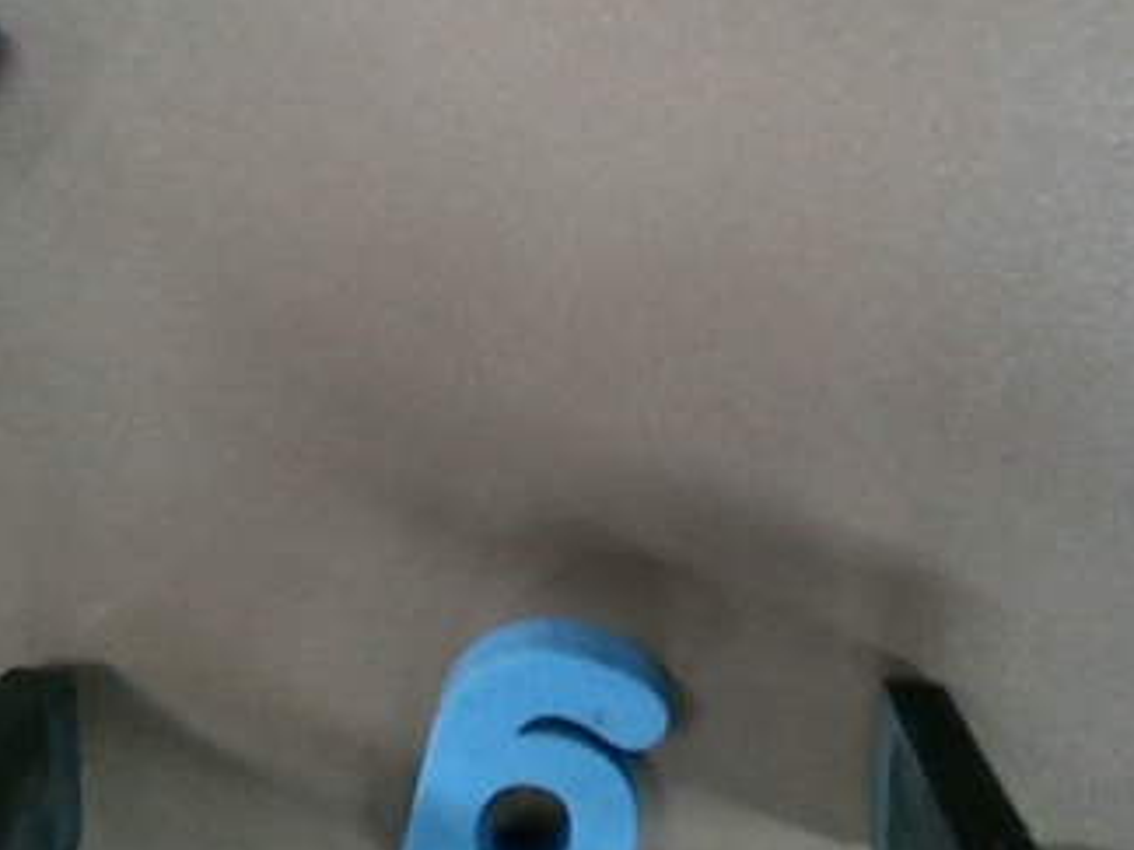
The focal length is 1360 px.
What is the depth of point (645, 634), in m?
0.145
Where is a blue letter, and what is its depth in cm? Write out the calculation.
Pixel: (533, 767)
Edge pixels: (428, 747), (637, 806)
Span in the image = sqrt((637 - 428)^2 + (806 - 747)^2) = 217 px
Physical span ≈ 2.2 cm
Distance from the camera = focal length * physical span / span in the image = 1360 * 2.2 / 217 = 13.8 cm
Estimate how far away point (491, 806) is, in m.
0.147
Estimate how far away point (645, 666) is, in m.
0.143
